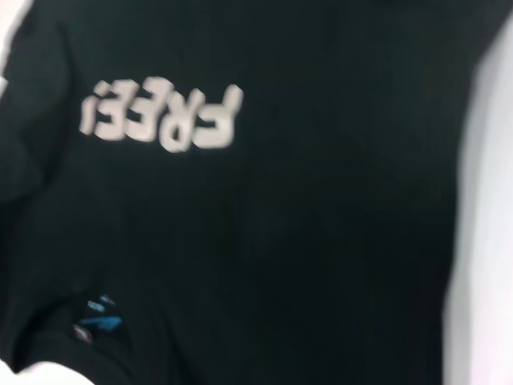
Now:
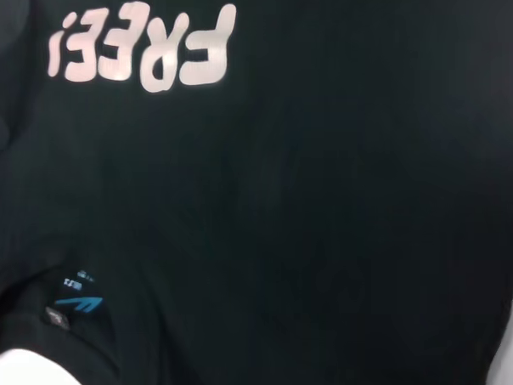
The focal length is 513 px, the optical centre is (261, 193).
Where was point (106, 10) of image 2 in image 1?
[132, 82]
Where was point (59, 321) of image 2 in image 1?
[84, 337]
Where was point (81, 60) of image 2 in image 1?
[110, 122]
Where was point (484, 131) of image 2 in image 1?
[418, 195]
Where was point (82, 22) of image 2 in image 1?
[112, 91]
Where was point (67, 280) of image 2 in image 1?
[90, 302]
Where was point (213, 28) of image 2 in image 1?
[220, 102]
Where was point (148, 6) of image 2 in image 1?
[168, 82]
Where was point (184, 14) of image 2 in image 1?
[197, 89]
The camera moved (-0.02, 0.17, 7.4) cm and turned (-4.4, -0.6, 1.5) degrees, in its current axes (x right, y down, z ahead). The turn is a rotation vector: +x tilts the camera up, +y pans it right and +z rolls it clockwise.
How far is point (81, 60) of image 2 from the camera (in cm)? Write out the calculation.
Match in image 1: (110, 122)
Lens distortion: small
Without the rotation = (110, 122) rotated by (4.4, 0.6, -1.5) degrees = (111, 86)
Shift in x = 111 - 81 = 30 px
Pixels from centre = 111 - 261 = -150 px
Depth = (focal length * move right - pixels from centre * move ahead) / shift = (513 * (-0.02) - (-150) * 7.4) / 30 = (-10.26 - (-1110)) / 30 = 1099.74 / 30 = 36.7 cm
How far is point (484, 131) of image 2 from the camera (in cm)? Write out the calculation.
Match in image 1: (418, 195)
Lens distortion: small
Without the rotation = (418, 195) rotated by (4.4, 0.6, -1.5) degrees = (424, 151)
Shift in x = 424 - 484 = -60 px
Pixels from centre = 424 - 261 = 163 px
Depth = (focal length * move right - pixels from centre * move ahead) / shift = (513 * (-0.02) - 163 * 7.4) / (-60) = (-10.26 - 1206.2) / (-60) = -1216.46 / (-60) = 20.3 cm
